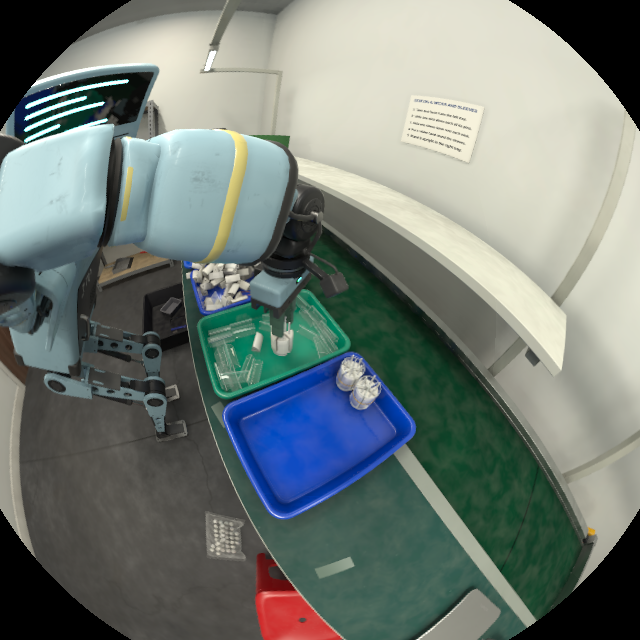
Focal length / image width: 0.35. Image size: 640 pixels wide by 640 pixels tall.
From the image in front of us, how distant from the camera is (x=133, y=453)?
74.4 cm

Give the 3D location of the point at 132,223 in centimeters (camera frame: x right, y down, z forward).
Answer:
(-10.0, -5.2, 8.2)

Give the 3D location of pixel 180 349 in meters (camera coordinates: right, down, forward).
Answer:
(-0.912, 0.193, 1.260)

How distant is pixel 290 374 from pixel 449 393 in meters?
0.382

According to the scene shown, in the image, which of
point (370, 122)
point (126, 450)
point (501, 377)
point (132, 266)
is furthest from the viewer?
point (132, 266)

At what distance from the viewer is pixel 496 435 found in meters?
0.380

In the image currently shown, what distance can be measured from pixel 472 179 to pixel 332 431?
2.526 feet

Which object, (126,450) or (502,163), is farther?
(126,450)

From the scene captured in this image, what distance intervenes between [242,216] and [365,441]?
0.394m

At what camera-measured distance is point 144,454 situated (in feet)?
2.509

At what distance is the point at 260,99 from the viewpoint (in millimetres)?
1372

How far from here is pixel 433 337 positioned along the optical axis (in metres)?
0.587

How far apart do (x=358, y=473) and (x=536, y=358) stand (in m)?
0.312

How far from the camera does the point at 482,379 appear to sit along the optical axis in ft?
1.571

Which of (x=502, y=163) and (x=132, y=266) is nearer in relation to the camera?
(x=502, y=163)

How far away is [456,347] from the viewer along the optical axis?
0.541 metres

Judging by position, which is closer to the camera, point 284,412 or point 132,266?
point 284,412

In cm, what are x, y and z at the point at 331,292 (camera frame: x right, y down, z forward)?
(1.4, -3.3, 26.8)

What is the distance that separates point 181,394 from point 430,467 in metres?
1.247

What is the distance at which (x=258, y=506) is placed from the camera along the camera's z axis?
260 millimetres

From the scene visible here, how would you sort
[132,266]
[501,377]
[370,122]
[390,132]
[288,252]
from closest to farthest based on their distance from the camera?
[288,252] < [501,377] < [390,132] < [370,122] < [132,266]

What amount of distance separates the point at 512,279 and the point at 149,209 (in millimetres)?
490

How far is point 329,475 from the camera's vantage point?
1.024 ft
